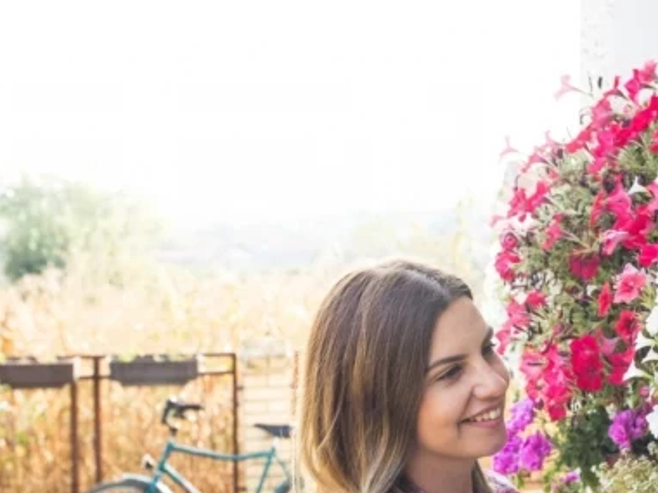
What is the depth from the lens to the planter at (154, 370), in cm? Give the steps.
Edges: (109, 371), (199, 369)
Physical size across the view: about 39.7 cm
Size in the image = sqrt((199 - 109)^2 + (371 - 369)^2) = 90 px
Focal length: about 1250 px
Depth = focal length * physical size / size in the image = 1250 * 39.7 / 90 = 551.4 cm
